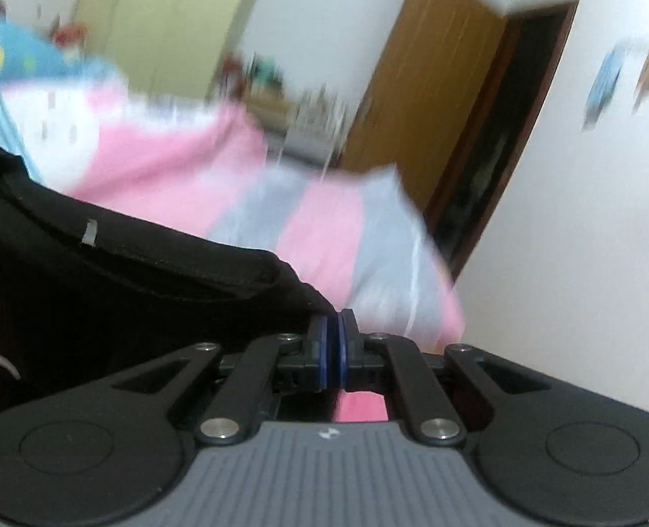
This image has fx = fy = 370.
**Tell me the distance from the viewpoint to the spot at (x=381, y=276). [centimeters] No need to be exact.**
81 centimeters

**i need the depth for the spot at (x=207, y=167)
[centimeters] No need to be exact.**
88 centimeters

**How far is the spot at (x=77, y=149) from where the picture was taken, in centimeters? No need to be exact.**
62 centimeters

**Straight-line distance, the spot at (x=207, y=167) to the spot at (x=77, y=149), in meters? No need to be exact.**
0.34 meters

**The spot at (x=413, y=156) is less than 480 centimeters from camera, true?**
yes

